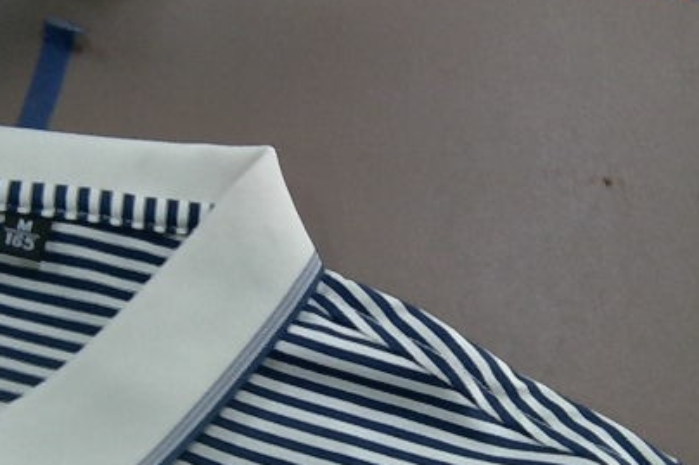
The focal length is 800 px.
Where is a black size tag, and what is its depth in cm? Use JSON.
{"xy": [25, 234], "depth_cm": 23.9}
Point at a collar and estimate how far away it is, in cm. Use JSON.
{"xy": [63, 452], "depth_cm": 21.9}
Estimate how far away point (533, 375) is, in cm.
24.0
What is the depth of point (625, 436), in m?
0.229
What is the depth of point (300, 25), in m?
0.272
